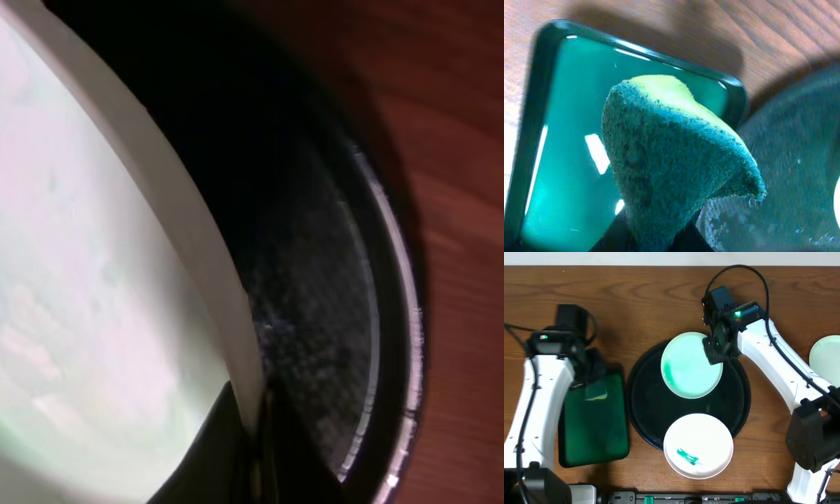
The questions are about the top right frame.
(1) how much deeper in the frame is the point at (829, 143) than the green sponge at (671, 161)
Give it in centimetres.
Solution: 19.7 cm
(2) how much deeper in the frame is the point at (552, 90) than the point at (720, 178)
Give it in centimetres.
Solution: 15.0 cm
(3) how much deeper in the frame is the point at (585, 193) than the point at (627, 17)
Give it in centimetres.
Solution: 4.2 cm
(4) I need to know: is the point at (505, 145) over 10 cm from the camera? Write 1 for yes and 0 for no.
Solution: 1
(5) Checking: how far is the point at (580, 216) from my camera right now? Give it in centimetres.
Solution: 26.0 cm
